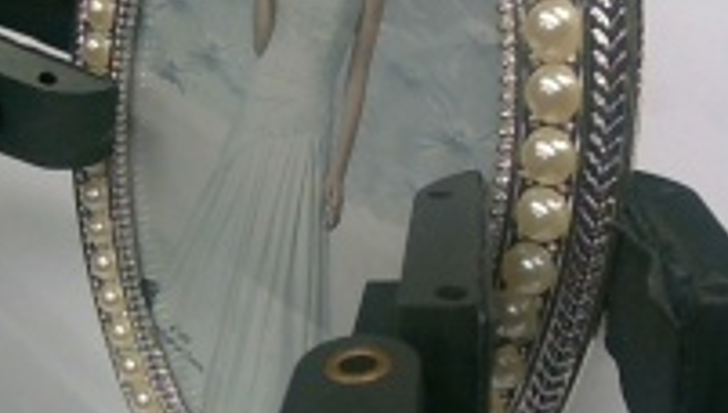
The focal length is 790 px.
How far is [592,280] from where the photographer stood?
8.8 centimetres

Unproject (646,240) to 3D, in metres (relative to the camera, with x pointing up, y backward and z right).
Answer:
(-0.004, -0.083, 0.031)

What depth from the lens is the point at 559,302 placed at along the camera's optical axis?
0.09 m

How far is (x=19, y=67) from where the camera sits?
0.15 m

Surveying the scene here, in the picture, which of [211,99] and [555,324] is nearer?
[555,324]

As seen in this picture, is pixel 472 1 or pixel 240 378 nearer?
pixel 472 1

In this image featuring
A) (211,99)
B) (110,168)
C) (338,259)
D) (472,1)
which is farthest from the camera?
(110,168)

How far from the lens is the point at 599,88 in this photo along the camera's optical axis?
0.08 meters

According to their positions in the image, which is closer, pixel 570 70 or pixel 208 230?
pixel 570 70

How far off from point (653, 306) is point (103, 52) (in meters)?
0.13

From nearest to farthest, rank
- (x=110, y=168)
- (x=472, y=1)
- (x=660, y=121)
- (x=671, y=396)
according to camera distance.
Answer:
(x=671, y=396) < (x=472, y=1) < (x=110, y=168) < (x=660, y=121)

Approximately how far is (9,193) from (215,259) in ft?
0.49

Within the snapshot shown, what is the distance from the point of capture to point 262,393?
6.14 inches

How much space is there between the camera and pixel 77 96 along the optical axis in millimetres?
152

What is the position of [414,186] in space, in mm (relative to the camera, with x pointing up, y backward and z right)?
(3, -115, 8)

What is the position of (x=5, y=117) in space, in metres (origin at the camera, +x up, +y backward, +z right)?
(0.017, -0.156, -0.065)

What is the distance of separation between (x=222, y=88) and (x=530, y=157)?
7.9 cm

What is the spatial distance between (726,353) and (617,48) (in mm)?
34

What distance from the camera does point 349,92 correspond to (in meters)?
0.12

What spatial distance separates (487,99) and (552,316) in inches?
1.13

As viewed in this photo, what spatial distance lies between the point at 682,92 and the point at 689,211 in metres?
0.22

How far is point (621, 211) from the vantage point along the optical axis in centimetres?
8.7

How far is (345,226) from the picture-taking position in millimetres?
129
